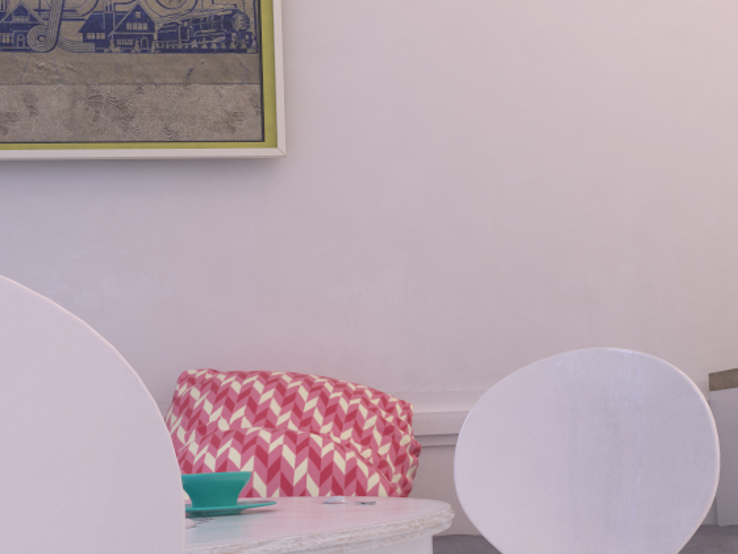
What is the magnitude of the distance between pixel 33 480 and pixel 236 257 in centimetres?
211

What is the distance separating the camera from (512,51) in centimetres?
296

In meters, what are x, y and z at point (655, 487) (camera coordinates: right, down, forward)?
(0.44, 0.32, 1.74)

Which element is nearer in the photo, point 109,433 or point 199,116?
point 109,433

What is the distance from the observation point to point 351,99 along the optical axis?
2916 mm

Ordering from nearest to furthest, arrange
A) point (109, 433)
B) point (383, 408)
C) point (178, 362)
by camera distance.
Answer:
1. point (109, 433)
2. point (383, 408)
3. point (178, 362)

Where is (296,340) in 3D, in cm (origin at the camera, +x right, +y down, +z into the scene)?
(-17, 15, 282)

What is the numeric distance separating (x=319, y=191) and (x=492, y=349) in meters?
0.57

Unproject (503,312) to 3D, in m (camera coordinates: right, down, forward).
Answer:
(0.33, 0.09, 2.86)

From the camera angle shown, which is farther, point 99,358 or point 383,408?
point 383,408

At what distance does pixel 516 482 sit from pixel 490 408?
13 cm

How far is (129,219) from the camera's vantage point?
9.32 ft

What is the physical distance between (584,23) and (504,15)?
209 mm

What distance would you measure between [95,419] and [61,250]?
2.14 meters

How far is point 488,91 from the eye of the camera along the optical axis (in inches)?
116

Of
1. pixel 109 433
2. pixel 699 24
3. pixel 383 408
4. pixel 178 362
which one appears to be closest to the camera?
pixel 109 433

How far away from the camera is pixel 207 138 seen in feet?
9.24

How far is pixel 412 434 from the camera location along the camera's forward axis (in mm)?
2575

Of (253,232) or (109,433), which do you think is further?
(253,232)

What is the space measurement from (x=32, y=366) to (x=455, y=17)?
2368 mm

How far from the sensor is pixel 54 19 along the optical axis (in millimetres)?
2836

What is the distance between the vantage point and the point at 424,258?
287cm

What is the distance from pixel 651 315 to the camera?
2.88 meters
